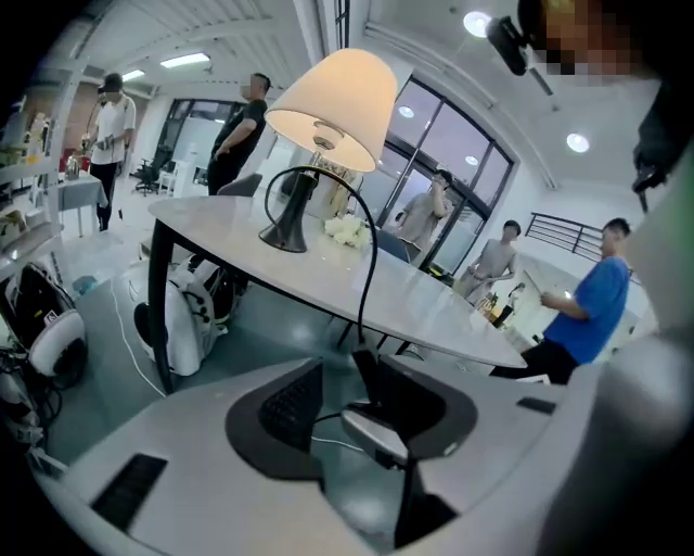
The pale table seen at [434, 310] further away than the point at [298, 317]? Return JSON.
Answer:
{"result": false}
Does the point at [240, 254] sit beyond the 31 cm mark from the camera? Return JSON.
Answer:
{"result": false}
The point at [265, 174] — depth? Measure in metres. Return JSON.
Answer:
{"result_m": 2.364}
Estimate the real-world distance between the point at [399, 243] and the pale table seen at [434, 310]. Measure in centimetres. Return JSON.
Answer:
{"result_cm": 101.6}
